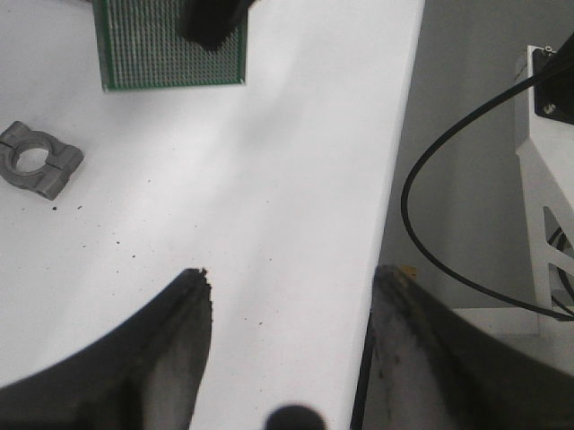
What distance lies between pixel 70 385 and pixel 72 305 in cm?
22.0

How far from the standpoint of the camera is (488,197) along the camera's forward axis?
1.211 m

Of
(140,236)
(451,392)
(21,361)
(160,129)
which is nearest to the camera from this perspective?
(451,392)

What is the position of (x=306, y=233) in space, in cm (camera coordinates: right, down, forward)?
(1.3, 2.6, 30.2)

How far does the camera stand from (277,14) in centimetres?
40.2

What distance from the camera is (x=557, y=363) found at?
453 millimetres

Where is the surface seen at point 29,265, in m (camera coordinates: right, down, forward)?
(-0.157, 0.043, 0.269)

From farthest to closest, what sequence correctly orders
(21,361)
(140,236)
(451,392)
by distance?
1. (140,236)
2. (21,361)
3. (451,392)

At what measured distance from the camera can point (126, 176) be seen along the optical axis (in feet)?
1.002

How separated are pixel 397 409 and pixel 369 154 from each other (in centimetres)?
25.7

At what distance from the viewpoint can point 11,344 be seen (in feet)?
0.812

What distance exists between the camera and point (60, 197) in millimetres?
292

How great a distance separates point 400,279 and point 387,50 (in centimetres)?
33.1

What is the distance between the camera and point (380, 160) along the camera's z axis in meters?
0.338

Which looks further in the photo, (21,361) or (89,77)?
(89,77)

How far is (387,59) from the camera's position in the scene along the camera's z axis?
1.284ft

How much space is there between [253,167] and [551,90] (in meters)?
0.261

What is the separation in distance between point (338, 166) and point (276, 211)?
6.2 cm

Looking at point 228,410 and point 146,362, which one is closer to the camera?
point 146,362

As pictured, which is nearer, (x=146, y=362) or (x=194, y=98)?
(x=146, y=362)

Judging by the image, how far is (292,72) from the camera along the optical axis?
1.217 ft

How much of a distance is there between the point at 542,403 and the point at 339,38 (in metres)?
0.377

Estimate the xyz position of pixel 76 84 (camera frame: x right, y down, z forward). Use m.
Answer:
(-0.160, -0.084, 0.337)
